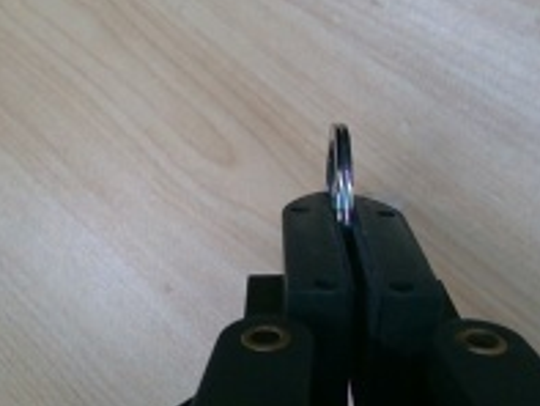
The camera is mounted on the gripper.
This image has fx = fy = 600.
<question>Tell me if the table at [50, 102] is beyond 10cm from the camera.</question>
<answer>Yep.</answer>
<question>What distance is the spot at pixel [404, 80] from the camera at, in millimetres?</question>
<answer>166mm.</answer>
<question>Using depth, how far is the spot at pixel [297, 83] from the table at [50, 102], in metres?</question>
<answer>0.080m.</answer>
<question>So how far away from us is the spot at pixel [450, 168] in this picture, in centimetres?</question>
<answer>15.8cm.</answer>
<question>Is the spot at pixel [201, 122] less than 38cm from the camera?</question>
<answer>Yep.</answer>
